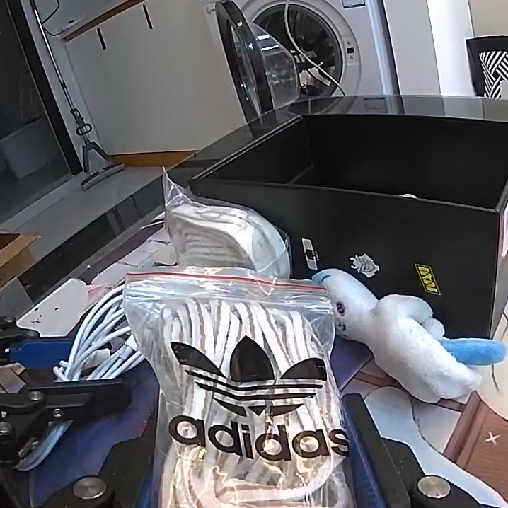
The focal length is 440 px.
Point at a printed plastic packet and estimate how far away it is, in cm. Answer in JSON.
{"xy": [252, 479], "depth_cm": 8.7}
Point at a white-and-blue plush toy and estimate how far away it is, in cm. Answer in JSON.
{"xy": [406, 342], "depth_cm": 16.0}
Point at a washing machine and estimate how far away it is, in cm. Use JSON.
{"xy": [339, 48], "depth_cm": 109.0}
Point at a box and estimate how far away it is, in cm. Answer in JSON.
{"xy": [414, 204], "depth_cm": 16.5}
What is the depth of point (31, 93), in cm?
242.9
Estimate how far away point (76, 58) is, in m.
1.951
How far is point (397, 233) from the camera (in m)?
0.179
